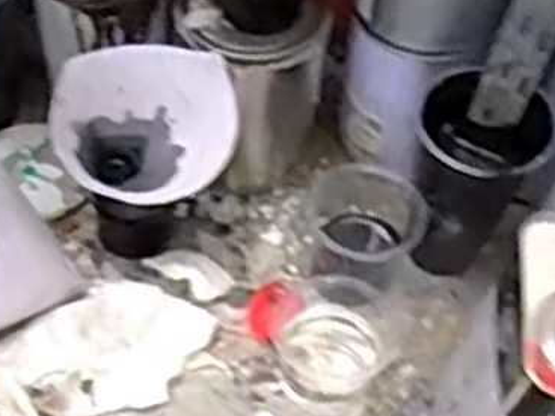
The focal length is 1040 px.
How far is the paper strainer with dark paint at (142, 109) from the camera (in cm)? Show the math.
Opposite edges: (48, 126), (238, 126)
True span ≈ 12.7 cm
Span in the image = 238 - 48 = 190 px
Distance = focal length × true span / span in the image = 1040 × 12.7 / 190 = 69.5 cm
